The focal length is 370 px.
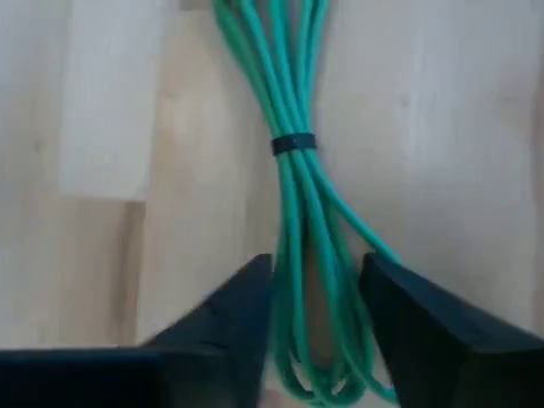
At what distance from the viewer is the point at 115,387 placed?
3.6 centimetres

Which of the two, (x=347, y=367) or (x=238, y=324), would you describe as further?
(x=347, y=367)

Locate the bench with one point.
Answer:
[465,136]

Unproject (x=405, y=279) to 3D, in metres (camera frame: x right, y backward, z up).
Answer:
(0.031, -0.084, -0.018)

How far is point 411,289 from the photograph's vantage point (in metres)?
0.078

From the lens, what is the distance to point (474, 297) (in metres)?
0.089

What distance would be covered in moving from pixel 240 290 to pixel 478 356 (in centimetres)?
4.6

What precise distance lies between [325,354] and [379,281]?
0.026 m

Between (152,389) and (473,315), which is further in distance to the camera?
(473,315)

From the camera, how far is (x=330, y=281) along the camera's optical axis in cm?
9.3

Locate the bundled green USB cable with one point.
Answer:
(300, 193)

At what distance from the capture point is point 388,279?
8.6 centimetres

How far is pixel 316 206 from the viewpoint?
94mm

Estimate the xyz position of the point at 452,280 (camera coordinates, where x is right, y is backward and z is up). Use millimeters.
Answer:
(46, -90, -19)

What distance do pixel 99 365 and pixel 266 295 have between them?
0.171ft

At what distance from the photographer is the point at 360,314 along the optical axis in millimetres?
95

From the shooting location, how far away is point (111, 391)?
0.118 feet

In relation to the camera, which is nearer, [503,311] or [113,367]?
[113,367]
